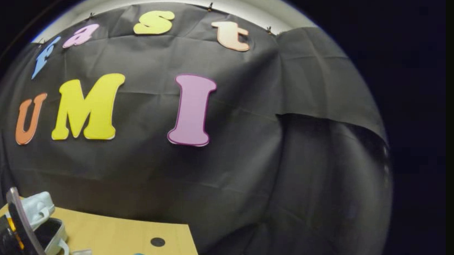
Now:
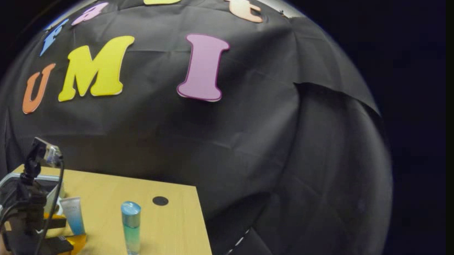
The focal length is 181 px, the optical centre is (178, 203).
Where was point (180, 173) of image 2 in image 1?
[173, 214]
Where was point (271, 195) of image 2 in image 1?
[259, 225]
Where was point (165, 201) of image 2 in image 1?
[162, 242]
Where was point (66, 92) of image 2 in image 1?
[59, 130]
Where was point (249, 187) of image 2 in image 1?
[238, 220]
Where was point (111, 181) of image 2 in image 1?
[109, 223]
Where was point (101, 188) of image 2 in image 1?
[101, 230]
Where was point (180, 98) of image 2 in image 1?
[170, 144]
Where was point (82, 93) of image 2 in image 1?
[75, 134]
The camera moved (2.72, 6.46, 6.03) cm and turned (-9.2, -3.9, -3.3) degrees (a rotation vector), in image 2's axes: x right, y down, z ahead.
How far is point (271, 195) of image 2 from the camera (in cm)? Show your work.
In image 1: (259, 225)
Lens distortion: too large to triangulate
Estimated depth ≈ 83.2 cm
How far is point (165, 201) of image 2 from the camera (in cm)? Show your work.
In image 1: (162, 242)
Lens distortion: too large to triangulate
Estimated depth ≈ 65.7 cm
